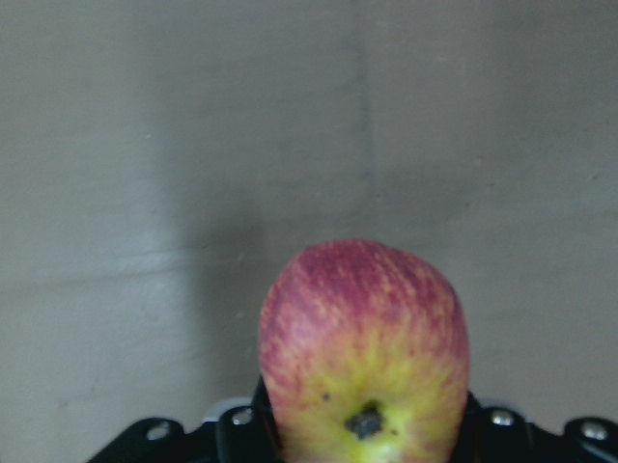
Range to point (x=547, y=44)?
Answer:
20.7 cm
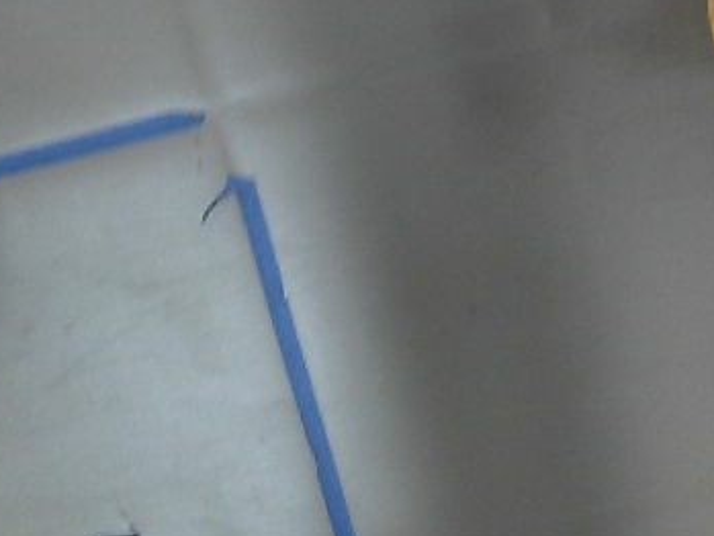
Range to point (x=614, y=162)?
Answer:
42.3 cm
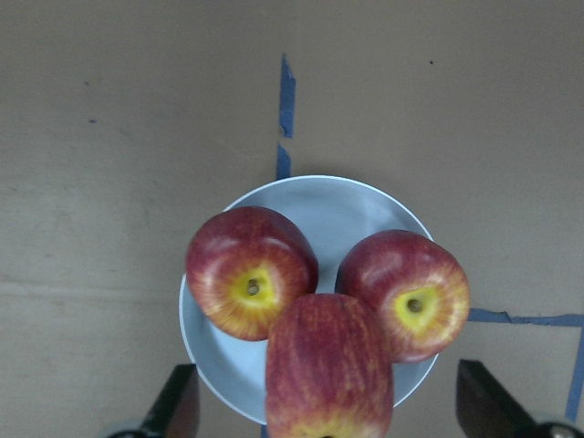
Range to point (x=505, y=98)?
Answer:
28.4 cm
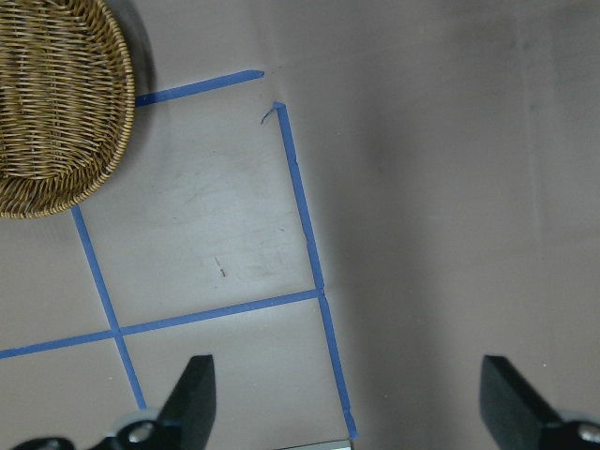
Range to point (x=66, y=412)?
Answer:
52.7 cm
